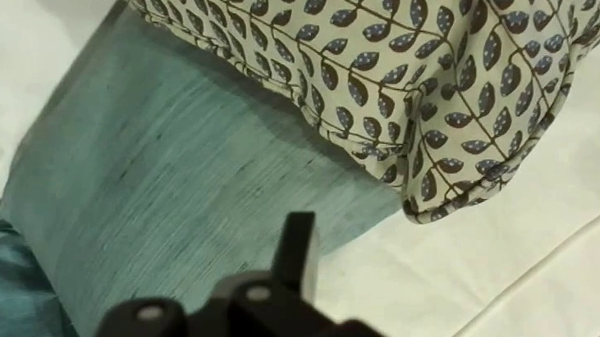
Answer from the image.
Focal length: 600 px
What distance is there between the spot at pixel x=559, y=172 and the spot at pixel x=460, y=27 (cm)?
19.1
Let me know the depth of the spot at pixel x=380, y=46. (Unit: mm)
380
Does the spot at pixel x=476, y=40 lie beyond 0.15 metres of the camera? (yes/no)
yes
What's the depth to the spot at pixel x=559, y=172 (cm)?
48.8
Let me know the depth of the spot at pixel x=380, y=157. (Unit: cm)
43.1
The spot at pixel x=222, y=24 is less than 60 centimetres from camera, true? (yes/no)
yes
